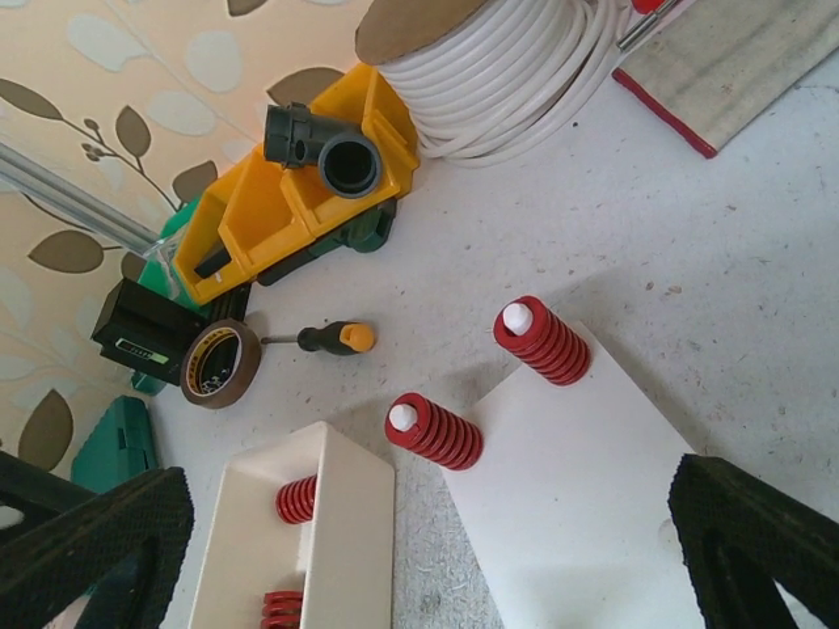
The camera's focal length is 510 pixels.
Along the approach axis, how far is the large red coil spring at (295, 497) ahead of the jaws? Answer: 7.4 inches.
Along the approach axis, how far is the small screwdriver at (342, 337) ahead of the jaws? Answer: 11.6 inches.
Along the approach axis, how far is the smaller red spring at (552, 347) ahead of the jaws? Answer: 6.0 inches.
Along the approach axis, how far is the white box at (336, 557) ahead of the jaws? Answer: 4.5 inches.
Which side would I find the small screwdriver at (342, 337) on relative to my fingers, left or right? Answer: Left.
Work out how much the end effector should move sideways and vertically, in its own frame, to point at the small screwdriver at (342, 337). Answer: 2.6 inches to the left, 5.3 inches down.
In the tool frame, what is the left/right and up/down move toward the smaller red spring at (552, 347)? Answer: 2.6 inches to the right, 2.3 inches down.
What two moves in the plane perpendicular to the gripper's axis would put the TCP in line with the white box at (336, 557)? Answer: 1.8 inches to the left, 6.8 inches down.
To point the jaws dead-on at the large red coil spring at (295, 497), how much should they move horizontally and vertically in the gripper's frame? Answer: 3.5 inches to the left, 8.0 inches down.
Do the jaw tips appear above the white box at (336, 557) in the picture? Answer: Yes.
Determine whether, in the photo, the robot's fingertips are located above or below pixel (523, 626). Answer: Above.
